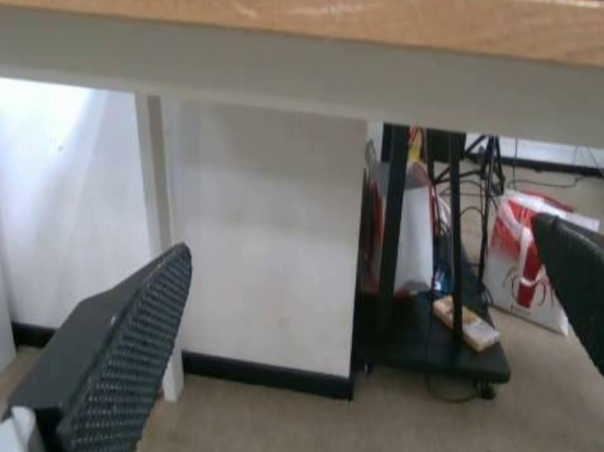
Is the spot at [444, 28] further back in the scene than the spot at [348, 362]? no
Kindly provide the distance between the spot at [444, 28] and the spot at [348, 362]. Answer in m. 0.890 metres
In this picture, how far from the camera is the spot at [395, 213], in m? 1.004 metres
